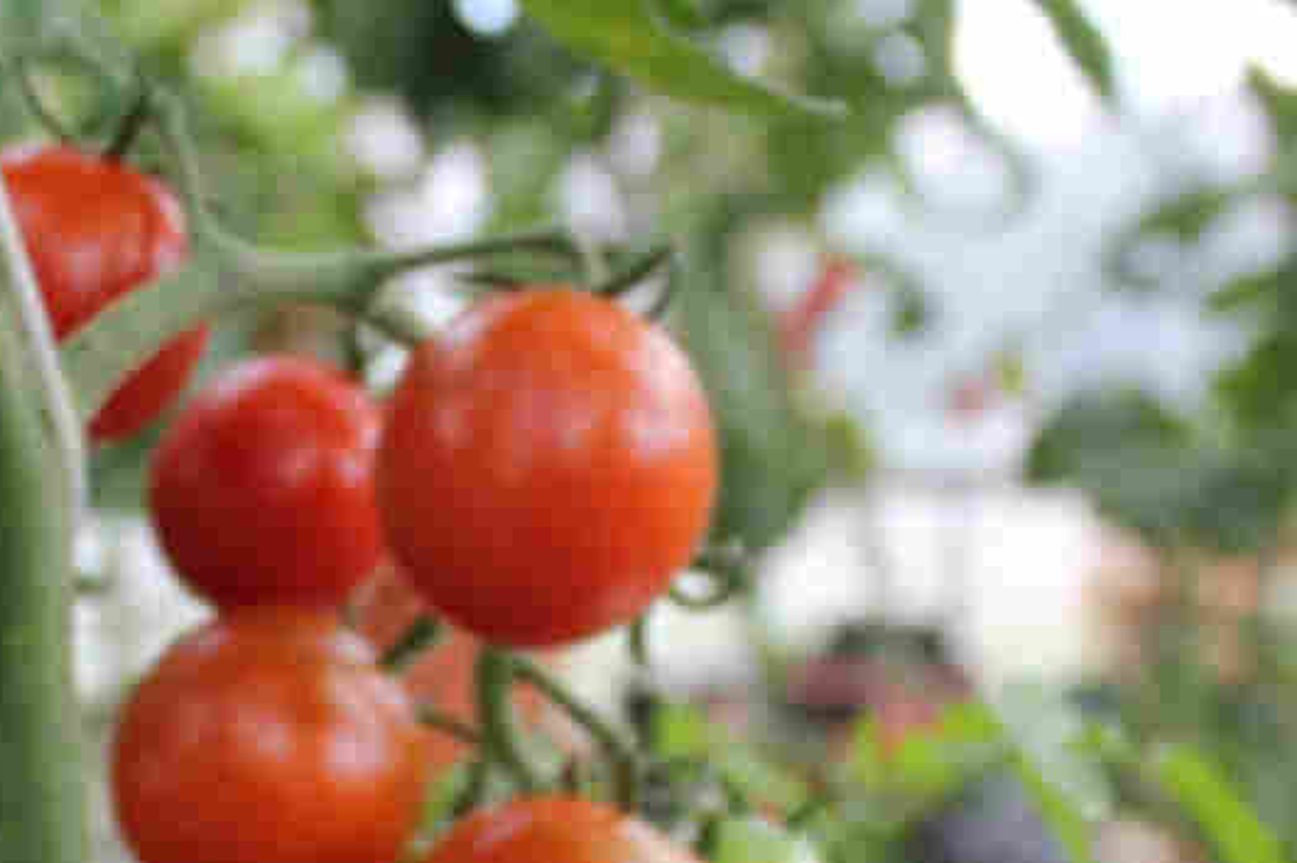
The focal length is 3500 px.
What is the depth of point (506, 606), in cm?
31.2
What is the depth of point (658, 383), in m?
0.31
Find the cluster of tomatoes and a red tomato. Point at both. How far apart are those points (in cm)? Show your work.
Cluster of tomatoes: pixel (339, 739), depth: about 33.2 cm
Red tomato: pixel (545, 467), depth: about 30.3 cm
Offset across the image: about 3.0 cm
Depth offset = 33.2 - 30.3 = 2.9 cm
Straight-line distance = sqrt(offset across the image^2 + depth offset^2) = sqrt(3.0^2 + 2.9^2) = 4.2 cm
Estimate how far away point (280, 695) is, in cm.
33.2
